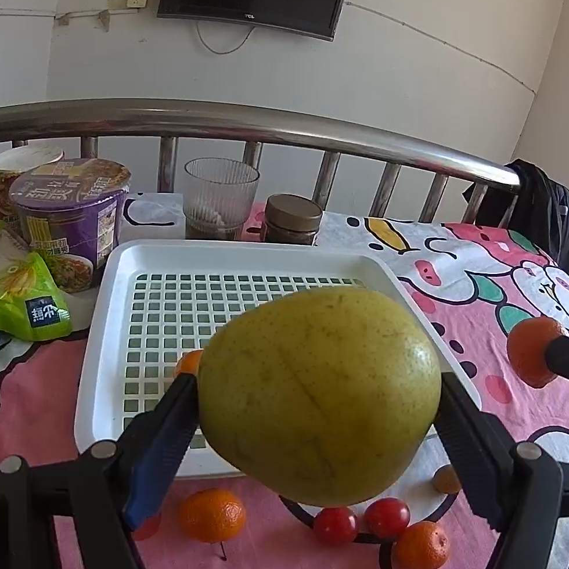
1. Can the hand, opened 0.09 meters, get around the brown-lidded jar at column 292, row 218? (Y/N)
Y
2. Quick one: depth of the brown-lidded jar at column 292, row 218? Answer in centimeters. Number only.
40.9
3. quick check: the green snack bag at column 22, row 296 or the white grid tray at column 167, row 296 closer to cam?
green snack bag
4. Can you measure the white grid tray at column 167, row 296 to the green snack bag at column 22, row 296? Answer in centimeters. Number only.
14.4
